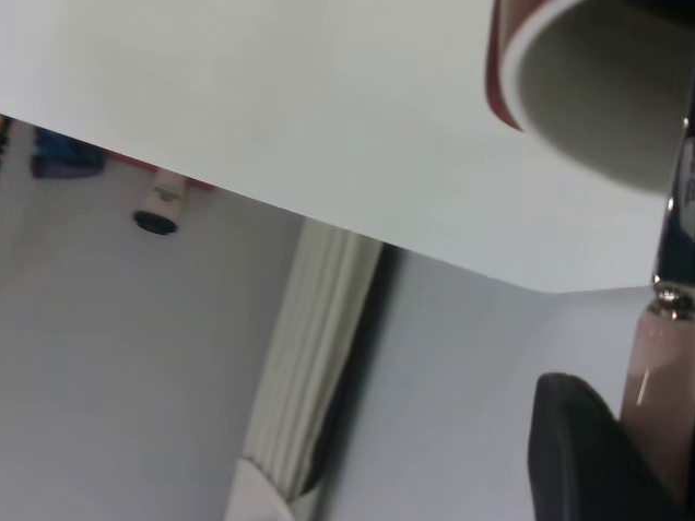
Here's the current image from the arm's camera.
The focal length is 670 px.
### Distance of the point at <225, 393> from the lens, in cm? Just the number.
131.1

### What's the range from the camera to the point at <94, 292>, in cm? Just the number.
127.7

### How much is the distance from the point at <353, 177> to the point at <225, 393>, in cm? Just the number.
96.2

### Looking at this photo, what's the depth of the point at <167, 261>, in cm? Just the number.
130.8

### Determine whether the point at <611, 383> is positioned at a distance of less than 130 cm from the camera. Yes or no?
yes

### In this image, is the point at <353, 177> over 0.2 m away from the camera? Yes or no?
yes

